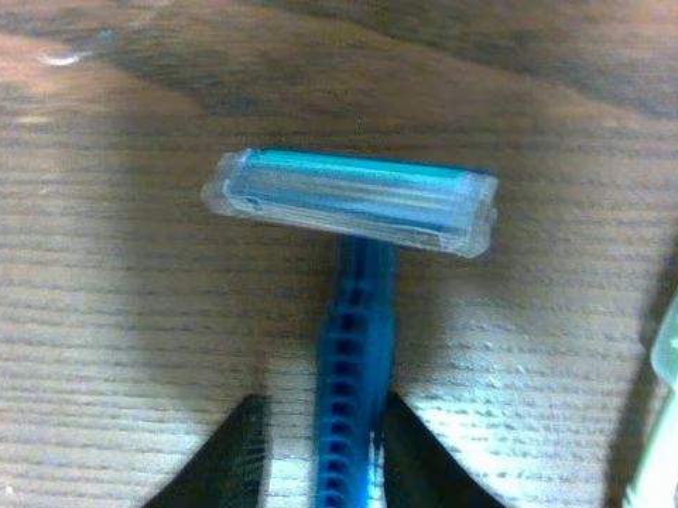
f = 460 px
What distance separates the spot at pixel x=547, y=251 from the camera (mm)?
89 millimeters
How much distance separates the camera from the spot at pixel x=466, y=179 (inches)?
3.3 inches
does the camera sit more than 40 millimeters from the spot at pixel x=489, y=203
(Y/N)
Y
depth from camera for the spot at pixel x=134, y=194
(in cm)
8.5 centimeters
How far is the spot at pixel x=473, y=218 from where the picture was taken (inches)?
3.4 inches
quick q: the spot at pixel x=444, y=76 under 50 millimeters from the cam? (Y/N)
N
